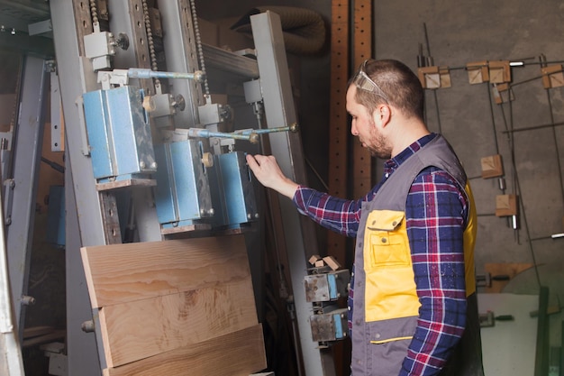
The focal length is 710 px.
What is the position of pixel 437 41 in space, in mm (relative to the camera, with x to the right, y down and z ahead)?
(1067, -1002, 4891)

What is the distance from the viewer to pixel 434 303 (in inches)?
71.1

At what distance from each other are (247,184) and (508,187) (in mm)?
2717

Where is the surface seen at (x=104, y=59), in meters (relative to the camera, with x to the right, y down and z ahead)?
(-0.51, -0.37, 2.06)

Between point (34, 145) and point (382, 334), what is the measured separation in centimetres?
176

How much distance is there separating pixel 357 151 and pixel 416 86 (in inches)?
115

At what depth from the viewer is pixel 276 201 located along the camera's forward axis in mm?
4039

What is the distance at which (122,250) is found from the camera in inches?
80.0

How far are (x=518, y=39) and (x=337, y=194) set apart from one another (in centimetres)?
158

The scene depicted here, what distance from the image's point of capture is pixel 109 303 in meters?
1.93

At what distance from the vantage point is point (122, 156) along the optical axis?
6.47 ft

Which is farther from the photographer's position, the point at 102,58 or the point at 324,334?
the point at 324,334

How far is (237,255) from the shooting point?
2625 millimetres

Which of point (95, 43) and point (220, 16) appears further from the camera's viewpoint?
point (220, 16)

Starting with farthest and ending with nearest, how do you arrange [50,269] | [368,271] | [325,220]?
[50,269], [325,220], [368,271]

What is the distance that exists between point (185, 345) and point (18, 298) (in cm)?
96

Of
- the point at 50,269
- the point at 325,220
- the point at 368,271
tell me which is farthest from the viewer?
the point at 50,269

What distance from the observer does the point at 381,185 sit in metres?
2.10

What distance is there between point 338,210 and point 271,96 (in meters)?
0.84

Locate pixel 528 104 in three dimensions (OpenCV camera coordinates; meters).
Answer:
(1.62, -0.55, 4.67)

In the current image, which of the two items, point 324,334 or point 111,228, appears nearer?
point 111,228

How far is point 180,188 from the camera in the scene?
85.5 inches

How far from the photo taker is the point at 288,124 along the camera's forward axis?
311 centimetres
